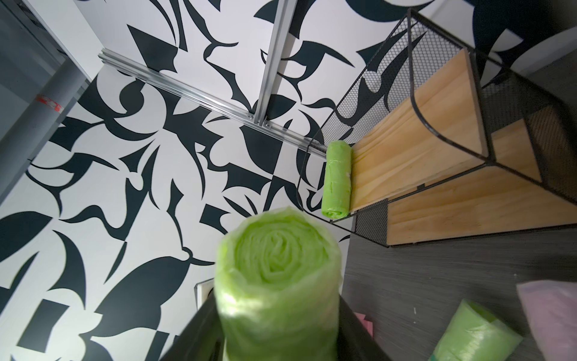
Should the hand be moved left or right to match up with the outermost green roll @ (337, 169)? Answer in a sentence.

From the hand's current position, the outermost green roll @ (337, 169) is to the right.

Teleop check — nudging the hand 7.6 inches forward, would it still be short of the outermost green roll @ (337, 169)? (Y/N)

Y.

Required end-effector translation to the crinkled green roll @ (281, 248) in inches? Answer in a sentence.

The move that takes the tool tip to the crinkled green roll @ (281, 248), in its own frame, is 0.0 inches right, 1.3 inches up and 0.2 inches back.

